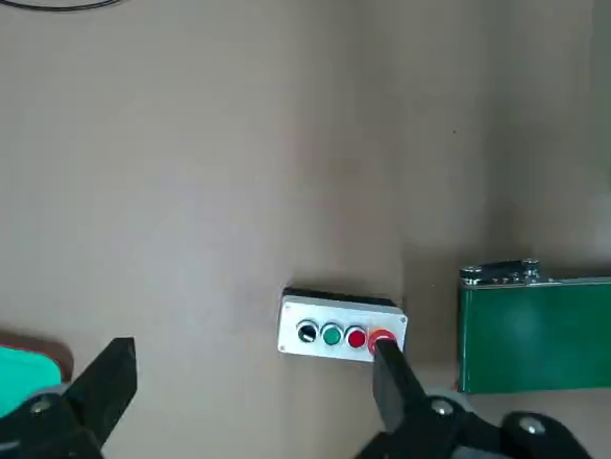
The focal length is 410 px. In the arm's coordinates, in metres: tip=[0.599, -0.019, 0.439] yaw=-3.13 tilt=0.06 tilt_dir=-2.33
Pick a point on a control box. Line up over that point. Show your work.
Control box: at (339, 327)
Going straight down, the gripper lands at: (265, 224)
Error right in the image: about 0.097 m
Error up in the image: about -0.131 m
Image right, in the arm's axes = (cos(yaw), sin(yaw)) = (cos(-3.13), sin(-3.13)) = (-1.000, -0.012)
Image up, in the arm's axes = (-sin(yaw), cos(yaw)) = (0.012, -1.000)
Move = error right * image right + error up * image up = 0.097 * (-1.000, -0.012) + (-0.131) * (0.012, -1.000) = (-0.099, 0.130) m
Target = tip + move = (0.599, -0.019) + (-0.099, 0.130) = (0.500, 0.111) m
Distance to move = sqrt((-0.099)^2 + 0.130^2) = 0.163 m
Already lined up (within 0.02 m)? 0.163 >= 0.02, so no
